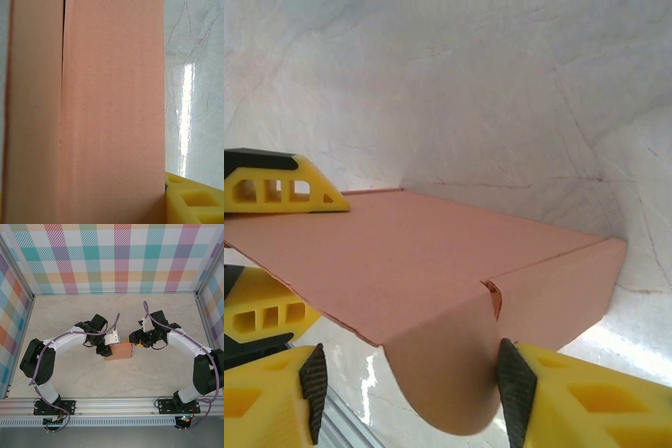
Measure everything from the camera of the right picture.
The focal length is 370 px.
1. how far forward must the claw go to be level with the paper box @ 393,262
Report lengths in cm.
3.4 cm
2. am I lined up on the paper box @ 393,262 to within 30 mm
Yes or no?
yes
